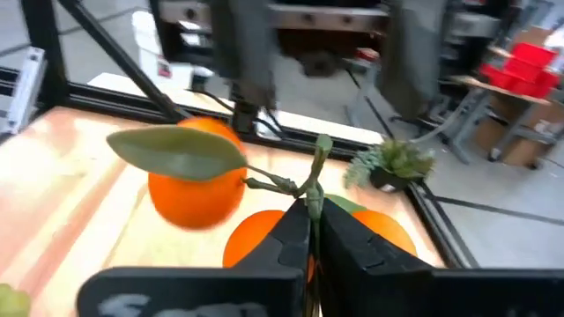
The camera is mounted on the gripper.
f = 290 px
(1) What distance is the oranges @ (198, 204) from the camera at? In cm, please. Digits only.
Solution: 11
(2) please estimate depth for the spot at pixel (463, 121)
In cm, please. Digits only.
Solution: 294
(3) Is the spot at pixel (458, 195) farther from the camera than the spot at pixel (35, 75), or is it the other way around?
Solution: spot at pixel (458, 195)
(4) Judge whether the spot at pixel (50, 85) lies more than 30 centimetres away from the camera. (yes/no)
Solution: yes
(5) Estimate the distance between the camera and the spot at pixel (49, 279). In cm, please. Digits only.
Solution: 30
